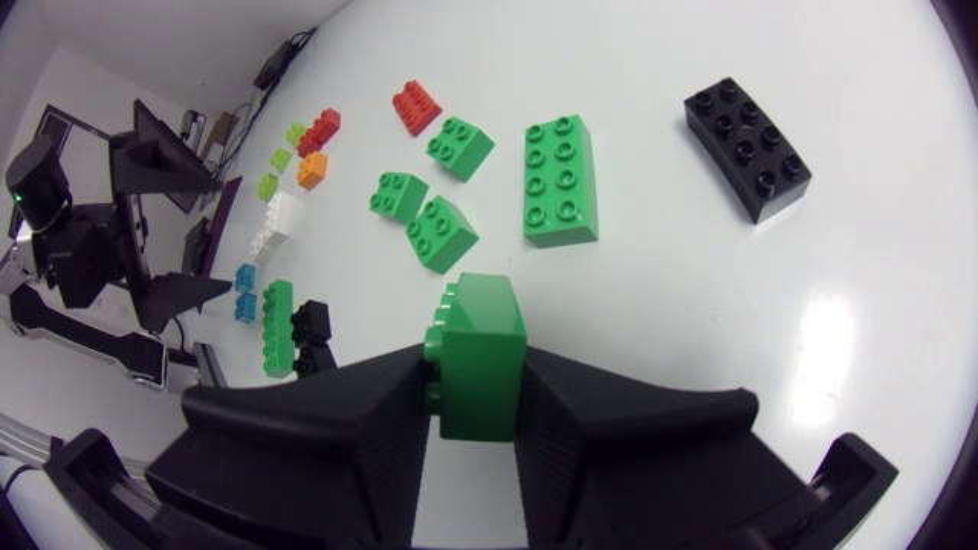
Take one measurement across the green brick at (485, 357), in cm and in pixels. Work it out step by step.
Physical size ≈ 2.6 cm
Endpoints: (421, 353), (524, 360)
Apparent size = √((524 - 421)² + (360 - 353)²) = 103 px
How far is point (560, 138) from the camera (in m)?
0.163
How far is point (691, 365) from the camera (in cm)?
11.6
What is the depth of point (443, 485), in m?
0.162
